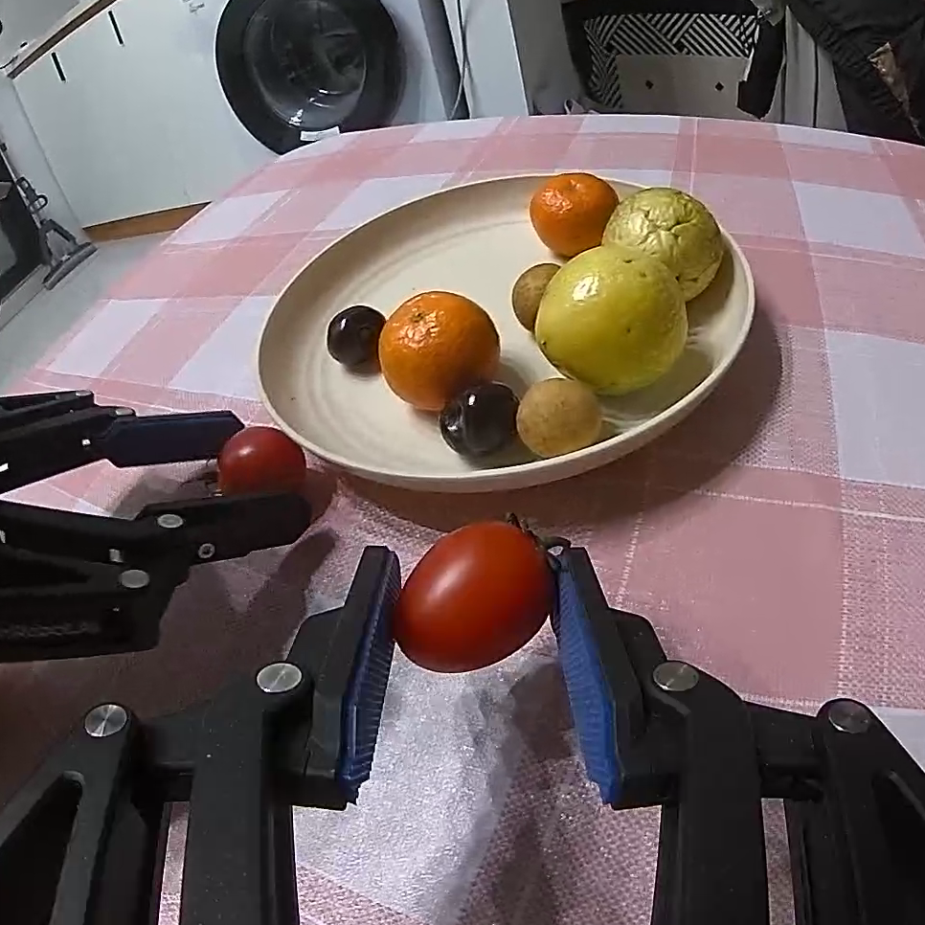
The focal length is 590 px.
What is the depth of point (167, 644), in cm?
16.7
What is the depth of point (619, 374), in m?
0.173
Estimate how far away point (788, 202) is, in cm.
27.8
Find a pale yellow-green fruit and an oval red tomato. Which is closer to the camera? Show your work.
Pale yellow-green fruit: at (614, 308), depth ~ 16.5 cm
Oval red tomato: at (475, 597), depth ~ 10.3 cm
Comparison: 10.3 < 16.5
Closer to the camera: oval red tomato
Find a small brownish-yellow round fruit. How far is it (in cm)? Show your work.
Pixel: (560, 412)
Edge pixels: (517, 426), (599, 405)
Apparent size = sqrt((599 - 517)**2 + (426 - 405)**2) = 85 px
Real size ~ 2.5 cm
Depth = focal length * real size / apparent size = 590 * 2.5 / 85 = 17.4 cm
